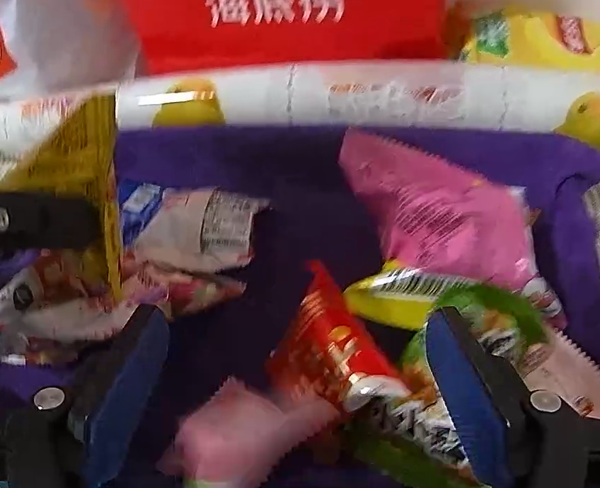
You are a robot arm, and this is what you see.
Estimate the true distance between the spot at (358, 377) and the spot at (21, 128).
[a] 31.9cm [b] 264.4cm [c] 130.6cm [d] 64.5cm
[a]
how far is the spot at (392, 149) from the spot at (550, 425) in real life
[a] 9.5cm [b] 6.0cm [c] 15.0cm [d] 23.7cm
[c]
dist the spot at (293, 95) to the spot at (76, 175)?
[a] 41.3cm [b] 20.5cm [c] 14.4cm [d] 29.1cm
[c]
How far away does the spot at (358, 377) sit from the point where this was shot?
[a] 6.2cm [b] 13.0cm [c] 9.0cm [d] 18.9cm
[b]
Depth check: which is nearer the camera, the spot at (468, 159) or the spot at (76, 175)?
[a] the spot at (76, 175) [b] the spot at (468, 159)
[a]
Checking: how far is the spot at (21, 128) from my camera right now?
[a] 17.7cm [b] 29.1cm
[b]
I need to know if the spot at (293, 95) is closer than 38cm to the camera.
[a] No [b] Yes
[b]
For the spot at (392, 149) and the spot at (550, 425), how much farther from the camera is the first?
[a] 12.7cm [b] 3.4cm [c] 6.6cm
[a]
